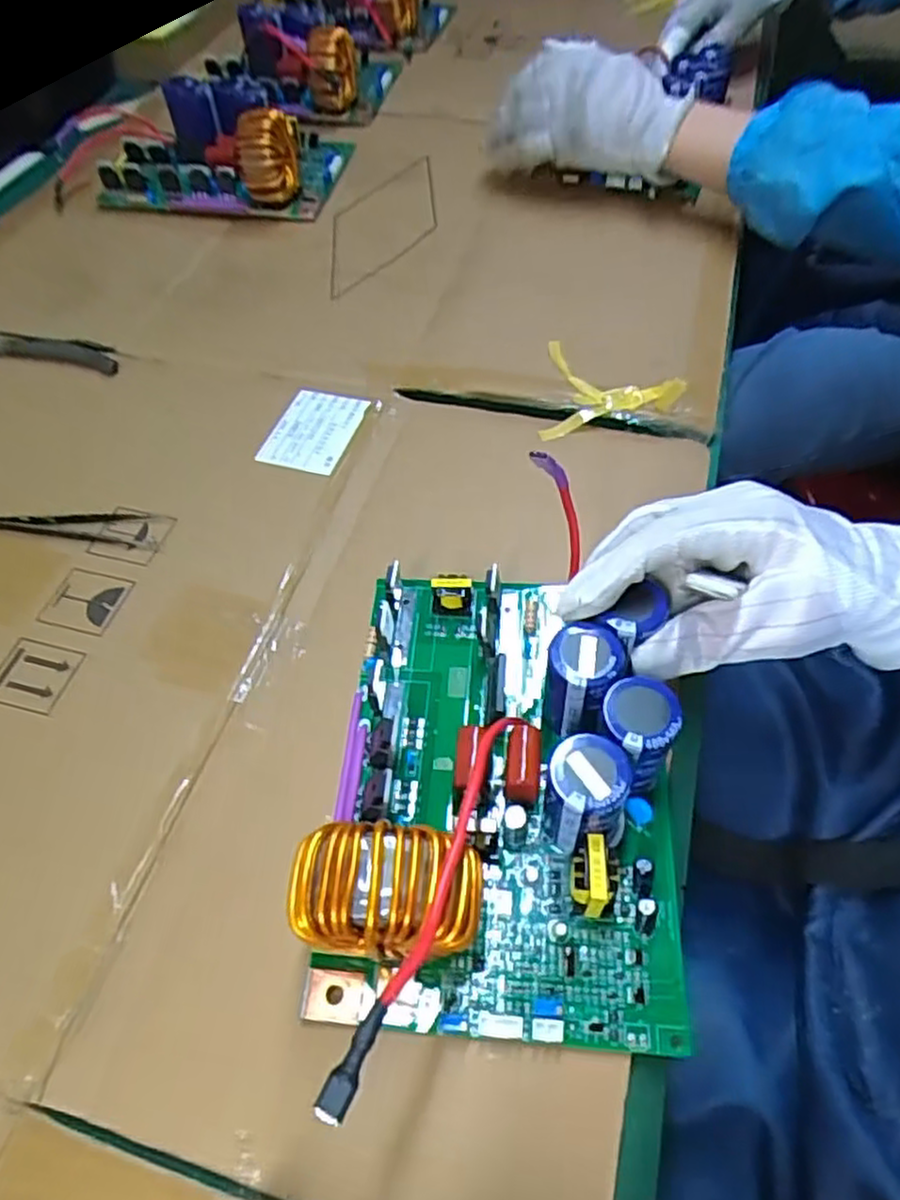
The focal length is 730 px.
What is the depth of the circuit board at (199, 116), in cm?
63.7
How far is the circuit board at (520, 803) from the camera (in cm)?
28.0
